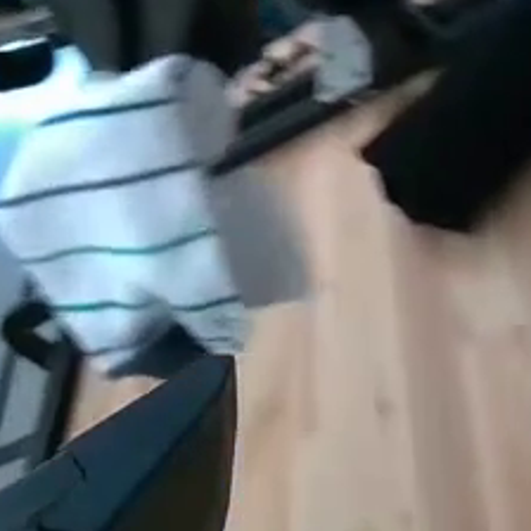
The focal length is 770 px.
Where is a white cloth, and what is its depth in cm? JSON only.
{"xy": [155, 247], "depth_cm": 21.0}
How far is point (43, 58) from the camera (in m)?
0.311
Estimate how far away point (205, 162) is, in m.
0.208
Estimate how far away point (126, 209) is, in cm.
21.1
